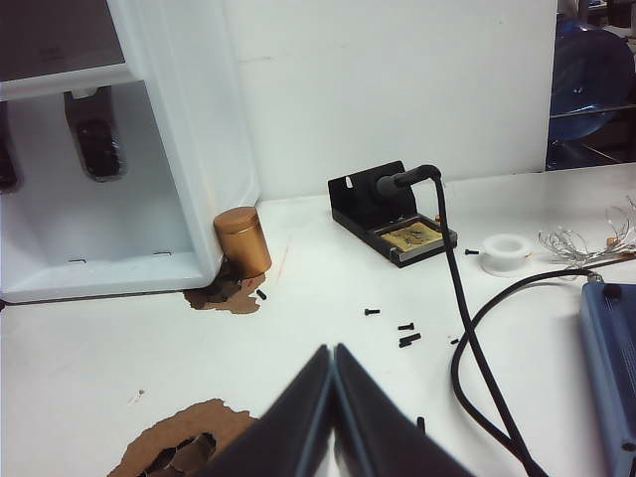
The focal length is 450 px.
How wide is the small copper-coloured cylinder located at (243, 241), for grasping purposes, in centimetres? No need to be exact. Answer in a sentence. The small copper-coloured cylinder located at (243, 241) has a width of 5 centimetres.
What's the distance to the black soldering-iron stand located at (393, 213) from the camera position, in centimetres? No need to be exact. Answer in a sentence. The camera is separated from the black soldering-iron stand located at (393, 213) by 53 centimetres.
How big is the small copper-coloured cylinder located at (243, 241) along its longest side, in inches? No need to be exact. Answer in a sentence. The overall length of the small copper-coloured cylinder located at (243, 241) works out to 3 inches.
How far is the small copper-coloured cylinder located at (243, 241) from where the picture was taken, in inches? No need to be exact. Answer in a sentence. The z-distance from the camera to the small copper-coloured cylinder located at (243, 241) is 19 inches.
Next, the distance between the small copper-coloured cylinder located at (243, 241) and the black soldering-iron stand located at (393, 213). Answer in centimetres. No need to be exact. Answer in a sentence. The real-world distance between the small copper-coloured cylinder located at (243, 241) and the black soldering-iron stand located at (393, 213) is approximately 18 centimetres.
